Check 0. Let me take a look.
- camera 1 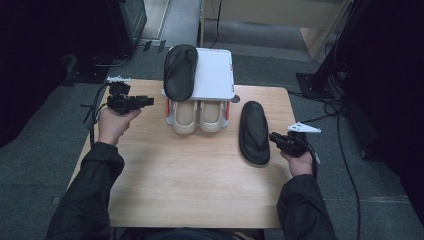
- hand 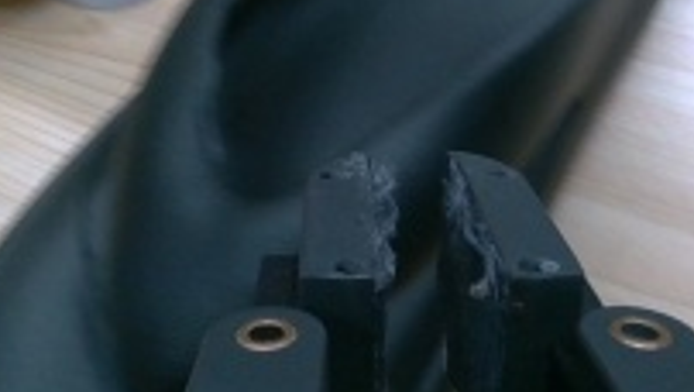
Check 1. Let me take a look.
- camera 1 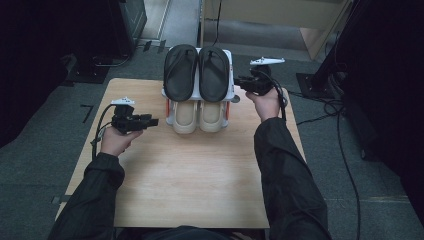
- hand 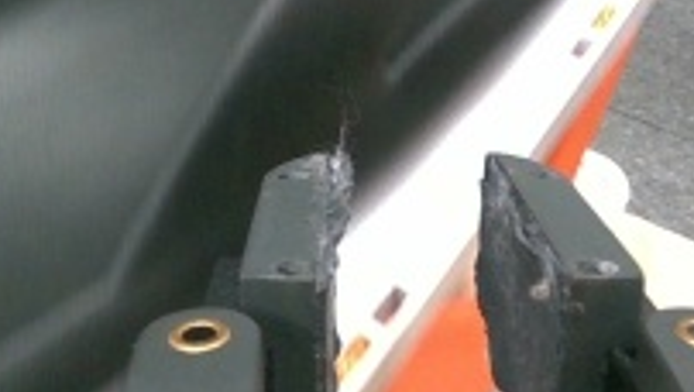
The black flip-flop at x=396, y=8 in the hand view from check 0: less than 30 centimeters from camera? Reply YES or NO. YES
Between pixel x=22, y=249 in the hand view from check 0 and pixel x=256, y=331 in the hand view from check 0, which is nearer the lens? Pixel x=256, y=331 in the hand view from check 0, by the look of it.
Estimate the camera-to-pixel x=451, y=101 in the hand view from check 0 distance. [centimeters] Roughly 16.8 centimeters.
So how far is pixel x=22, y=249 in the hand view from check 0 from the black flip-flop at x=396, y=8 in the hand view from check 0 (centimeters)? Best guess: 11.2 centimeters.
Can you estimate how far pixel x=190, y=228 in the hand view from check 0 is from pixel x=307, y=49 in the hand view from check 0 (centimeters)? Best guess: 6.5 centimeters.
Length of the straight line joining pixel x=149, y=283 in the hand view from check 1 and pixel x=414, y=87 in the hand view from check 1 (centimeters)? About 7.1 centimeters apart.
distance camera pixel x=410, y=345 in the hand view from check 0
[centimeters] Somewhere near 13.7 centimeters.
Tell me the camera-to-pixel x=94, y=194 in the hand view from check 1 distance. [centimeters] Somewhere near 16.3 centimeters.
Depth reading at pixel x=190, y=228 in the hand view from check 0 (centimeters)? I'd say 14.9 centimeters.
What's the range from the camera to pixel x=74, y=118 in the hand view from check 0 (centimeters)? Roughly 22.6 centimeters from the viewpoint.
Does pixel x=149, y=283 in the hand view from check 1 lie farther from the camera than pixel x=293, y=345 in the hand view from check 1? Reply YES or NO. YES
